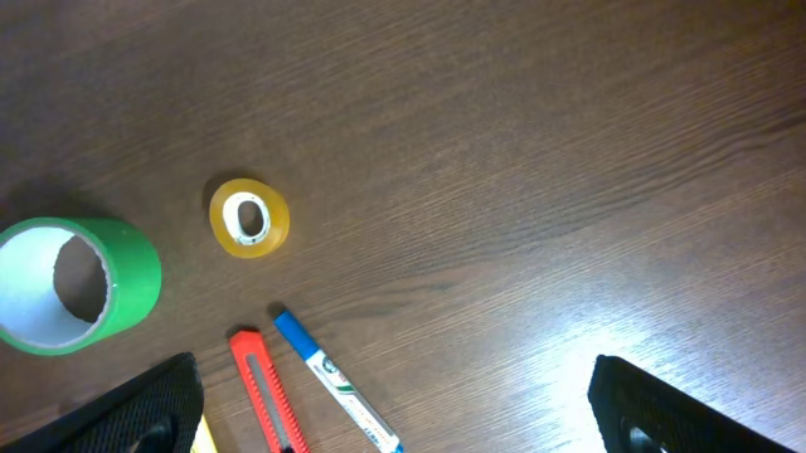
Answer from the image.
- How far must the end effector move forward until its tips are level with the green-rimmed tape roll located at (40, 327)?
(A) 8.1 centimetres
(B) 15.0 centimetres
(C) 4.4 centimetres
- (B)
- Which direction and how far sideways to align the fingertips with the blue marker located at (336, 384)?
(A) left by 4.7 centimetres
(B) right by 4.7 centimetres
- (A)
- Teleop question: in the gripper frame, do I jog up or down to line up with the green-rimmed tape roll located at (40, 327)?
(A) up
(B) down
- (B)
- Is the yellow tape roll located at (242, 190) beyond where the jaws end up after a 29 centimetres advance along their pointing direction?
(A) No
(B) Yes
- (A)
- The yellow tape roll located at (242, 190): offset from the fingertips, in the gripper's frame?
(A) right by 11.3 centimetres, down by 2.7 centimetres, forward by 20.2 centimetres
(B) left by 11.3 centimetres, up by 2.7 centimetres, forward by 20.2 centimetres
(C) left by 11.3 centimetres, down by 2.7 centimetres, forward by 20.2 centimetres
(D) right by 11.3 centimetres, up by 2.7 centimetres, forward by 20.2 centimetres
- (C)
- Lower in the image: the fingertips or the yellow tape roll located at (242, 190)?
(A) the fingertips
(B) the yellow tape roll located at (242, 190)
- (A)
